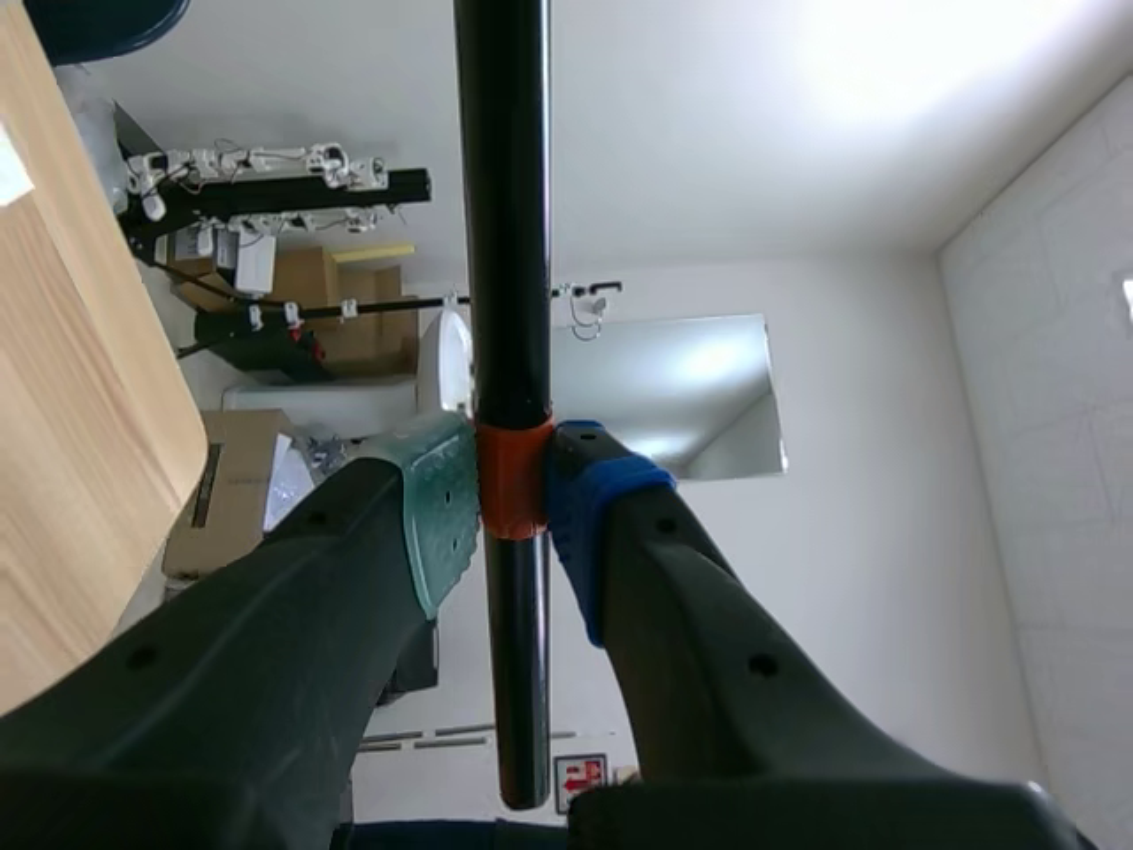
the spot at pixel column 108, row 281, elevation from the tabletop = 0.000 m
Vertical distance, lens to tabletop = 0.291 m
